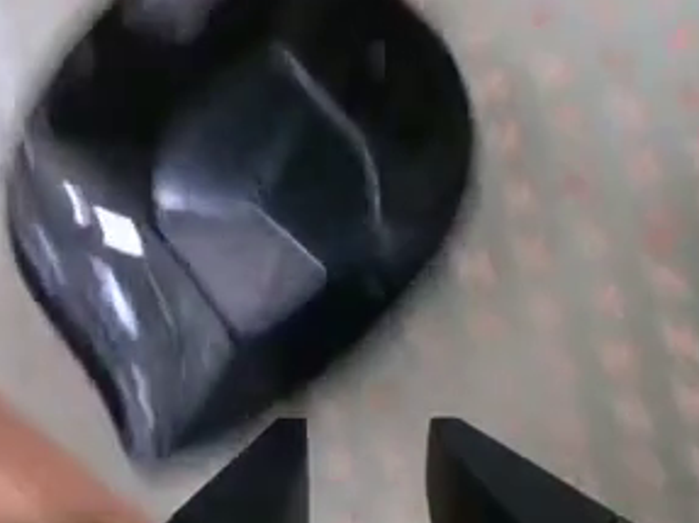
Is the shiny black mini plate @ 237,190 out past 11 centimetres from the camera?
yes
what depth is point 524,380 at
Approximately 15.2 centimetres.
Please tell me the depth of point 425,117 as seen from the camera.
The camera is 14.0 centimetres from point 425,117.
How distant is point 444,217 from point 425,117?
Around 1.8 centimetres, point to point.
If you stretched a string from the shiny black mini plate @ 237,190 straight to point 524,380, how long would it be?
Around 6.5 centimetres.
